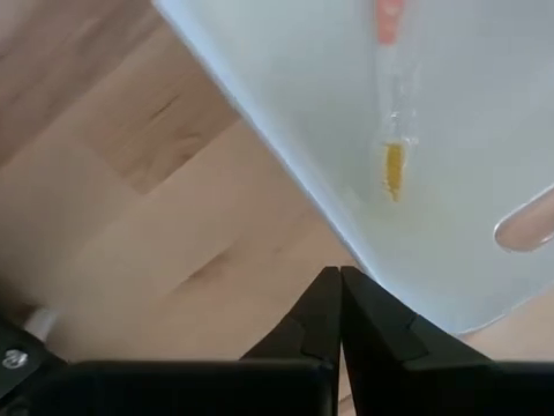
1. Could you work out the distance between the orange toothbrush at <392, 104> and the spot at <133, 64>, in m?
Taking depth into account, the orange toothbrush at <392, 104> and the spot at <133, 64> are 0.104 m apart.
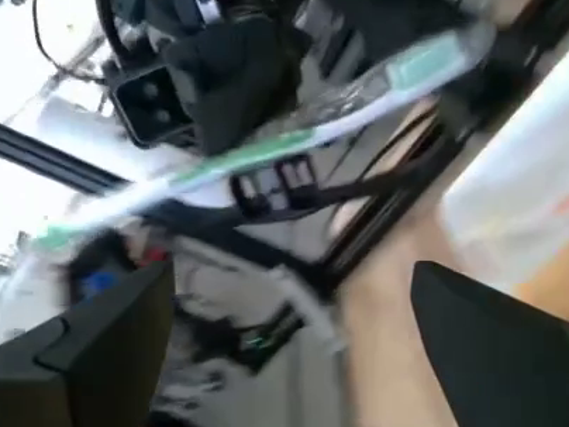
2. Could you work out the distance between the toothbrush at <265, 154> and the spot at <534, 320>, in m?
Taking depth into account, the toothbrush at <265, 154> and the spot at <534, 320> are 0.116 m apart.
